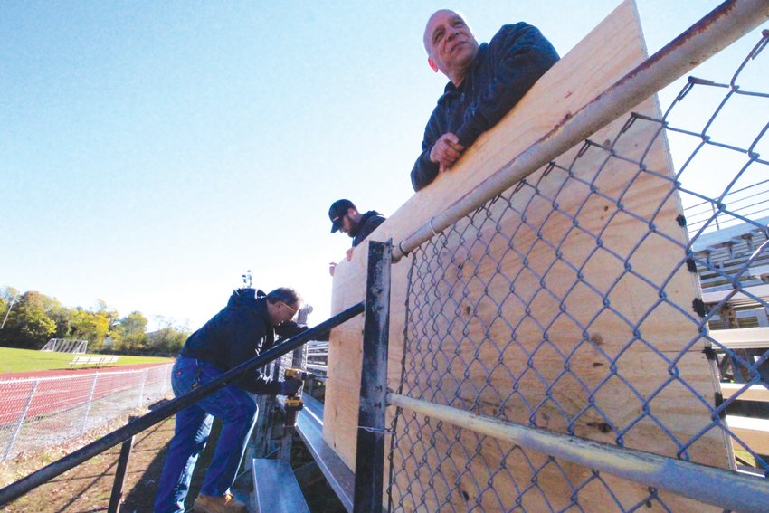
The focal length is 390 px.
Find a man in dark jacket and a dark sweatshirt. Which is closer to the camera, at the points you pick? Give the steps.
Man in dark jacket: pixel (474, 84), depth ~ 124.4 cm
Dark sweatshirt: pixel (240, 339), depth ~ 171.9 cm
Depths: 124.4 < 171.9
Closer: man in dark jacket
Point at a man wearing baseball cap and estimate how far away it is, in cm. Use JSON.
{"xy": [352, 223], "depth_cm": 223.5}
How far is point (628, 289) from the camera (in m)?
0.759
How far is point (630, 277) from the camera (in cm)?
75.9
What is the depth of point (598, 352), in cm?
77.8
